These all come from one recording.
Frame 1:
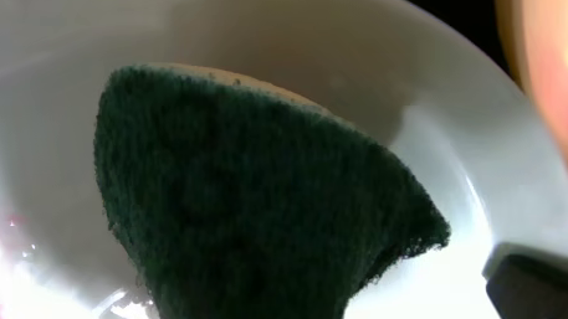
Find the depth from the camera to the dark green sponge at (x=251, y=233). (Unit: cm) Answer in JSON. {"result_cm": 6.2}
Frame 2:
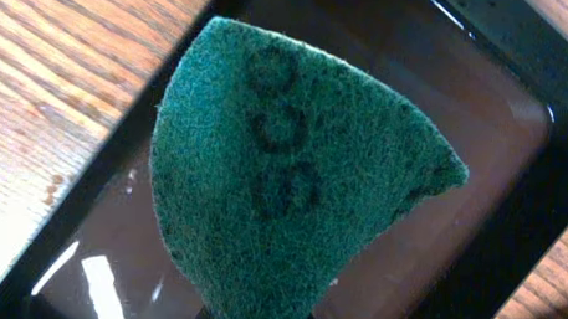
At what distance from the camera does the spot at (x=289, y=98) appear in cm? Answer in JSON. {"result_cm": 6.6}
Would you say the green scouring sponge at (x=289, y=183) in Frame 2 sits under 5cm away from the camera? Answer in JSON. {"result": false}
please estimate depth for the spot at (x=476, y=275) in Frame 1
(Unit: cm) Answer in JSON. {"result_cm": 10.9}
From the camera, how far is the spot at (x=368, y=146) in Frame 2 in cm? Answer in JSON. {"result_cm": 6.8}
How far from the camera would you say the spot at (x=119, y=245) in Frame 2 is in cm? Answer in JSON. {"result_cm": 19.7}
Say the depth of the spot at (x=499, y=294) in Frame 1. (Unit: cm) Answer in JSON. {"result_cm": 10.5}
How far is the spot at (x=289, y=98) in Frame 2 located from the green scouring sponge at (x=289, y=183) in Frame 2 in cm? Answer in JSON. {"result_cm": 1.4}
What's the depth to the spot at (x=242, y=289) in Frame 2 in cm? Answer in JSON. {"result_cm": 6.7}
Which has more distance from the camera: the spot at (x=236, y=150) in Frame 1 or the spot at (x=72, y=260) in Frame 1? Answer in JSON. {"result": "spot at (x=72, y=260) in Frame 1"}
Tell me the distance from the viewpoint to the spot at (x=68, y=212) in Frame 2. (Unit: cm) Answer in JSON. {"result_cm": 17.1}
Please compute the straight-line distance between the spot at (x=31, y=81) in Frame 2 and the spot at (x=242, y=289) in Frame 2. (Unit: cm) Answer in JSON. {"result_cm": 17.6}
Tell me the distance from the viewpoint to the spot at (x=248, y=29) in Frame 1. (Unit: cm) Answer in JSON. {"result_cm": 7.4}
